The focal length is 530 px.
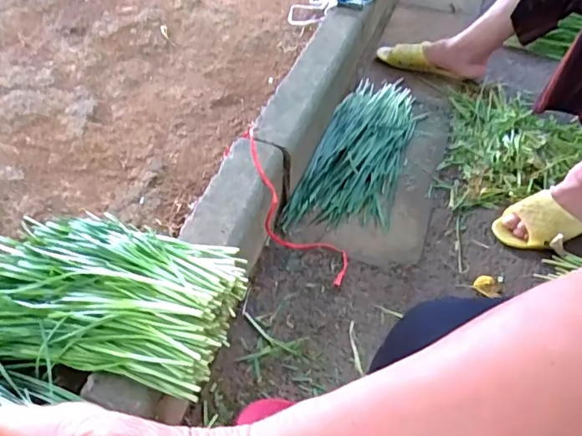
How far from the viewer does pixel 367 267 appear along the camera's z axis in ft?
3.011

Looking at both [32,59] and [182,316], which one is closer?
[182,316]

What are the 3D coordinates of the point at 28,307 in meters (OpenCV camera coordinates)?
(-0.311, 0.107, 0.628)

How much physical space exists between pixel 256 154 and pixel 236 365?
0.338 m

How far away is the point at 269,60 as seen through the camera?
119.3 centimetres

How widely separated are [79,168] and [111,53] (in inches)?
13.94

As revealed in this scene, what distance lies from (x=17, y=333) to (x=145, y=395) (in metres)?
0.171

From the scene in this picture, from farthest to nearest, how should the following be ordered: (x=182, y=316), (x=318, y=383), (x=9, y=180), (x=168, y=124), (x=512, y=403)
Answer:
(x=168, y=124), (x=9, y=180), (x=318, y=383), (x=182, y=316), (x=512, y=403)

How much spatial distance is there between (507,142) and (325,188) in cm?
40.5

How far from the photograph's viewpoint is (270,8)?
1.287m

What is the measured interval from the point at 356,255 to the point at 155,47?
64.3 cm

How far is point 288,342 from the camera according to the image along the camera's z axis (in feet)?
2.661

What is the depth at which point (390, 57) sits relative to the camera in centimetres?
128.5

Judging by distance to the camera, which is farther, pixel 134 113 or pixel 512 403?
pixel 134 113

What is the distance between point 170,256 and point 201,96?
52.3 cm

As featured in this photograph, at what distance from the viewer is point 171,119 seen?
3.334 feet

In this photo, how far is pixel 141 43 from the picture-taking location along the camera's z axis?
1.153 m

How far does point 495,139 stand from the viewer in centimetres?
110.5

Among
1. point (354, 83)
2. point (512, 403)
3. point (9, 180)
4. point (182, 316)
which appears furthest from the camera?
point (354, 83)

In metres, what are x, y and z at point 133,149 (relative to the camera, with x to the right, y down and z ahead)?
(-0.284, -0.124, 0.953)

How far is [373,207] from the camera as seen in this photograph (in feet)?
3.283

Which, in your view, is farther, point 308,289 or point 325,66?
point 325,66

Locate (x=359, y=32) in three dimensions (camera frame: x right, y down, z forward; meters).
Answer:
(0.158, -0.433, 1.229)
